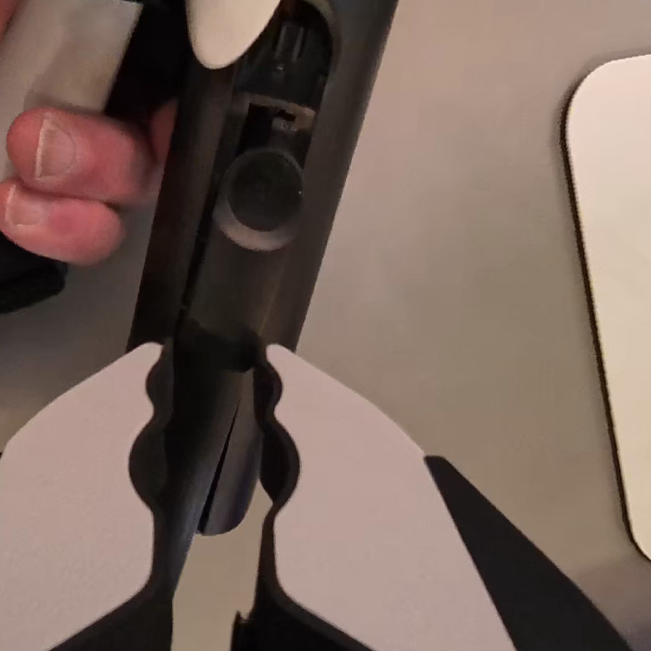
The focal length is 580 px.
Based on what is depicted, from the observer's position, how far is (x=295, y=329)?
14.6 centimetres

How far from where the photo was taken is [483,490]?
0.854 ft

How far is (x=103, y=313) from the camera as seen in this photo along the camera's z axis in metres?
0.200

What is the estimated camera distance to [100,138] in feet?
0.443

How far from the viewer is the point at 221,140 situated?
13.0 cm

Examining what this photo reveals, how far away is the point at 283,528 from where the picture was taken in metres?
0.078
